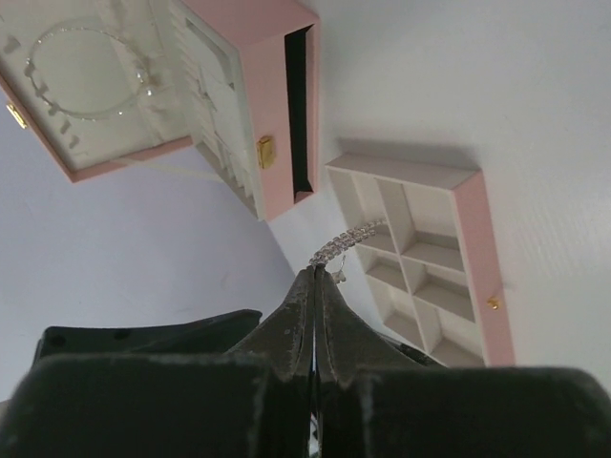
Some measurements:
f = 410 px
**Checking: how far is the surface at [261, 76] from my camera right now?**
about 0.346 metres

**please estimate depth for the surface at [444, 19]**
about 0.240 metres

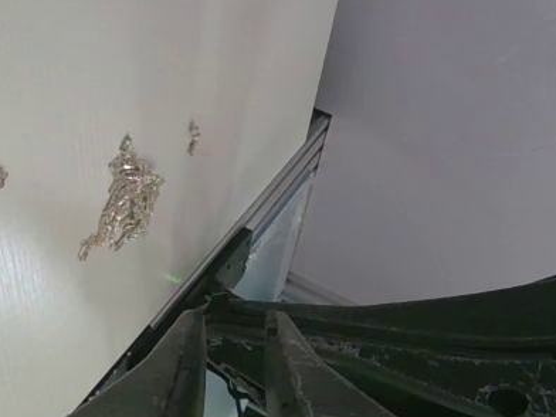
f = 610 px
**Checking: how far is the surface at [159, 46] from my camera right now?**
about 0.333 metres

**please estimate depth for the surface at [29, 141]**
about 0.262 metres

